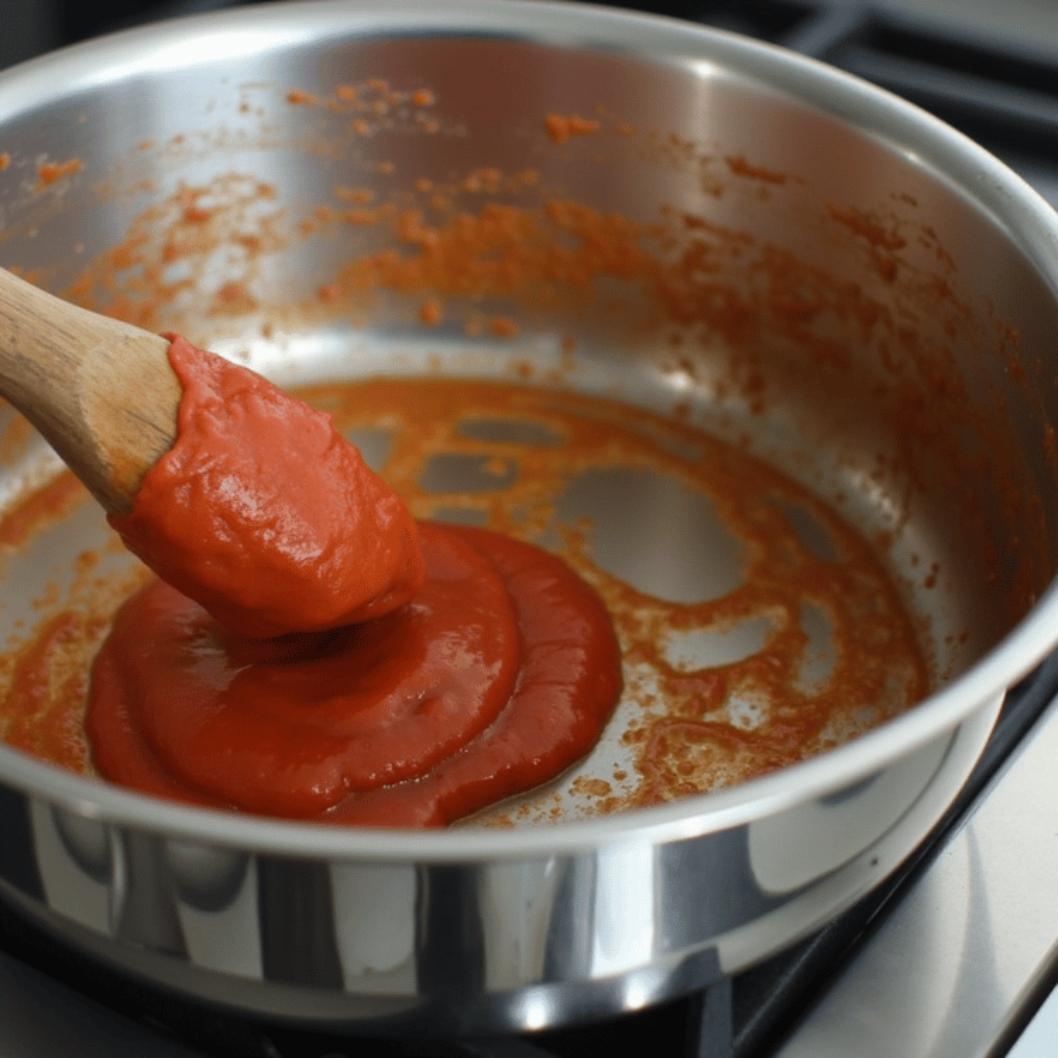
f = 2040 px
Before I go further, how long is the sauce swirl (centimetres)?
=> About 10.0cm.
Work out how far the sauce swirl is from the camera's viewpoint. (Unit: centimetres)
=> About 40.6cm.
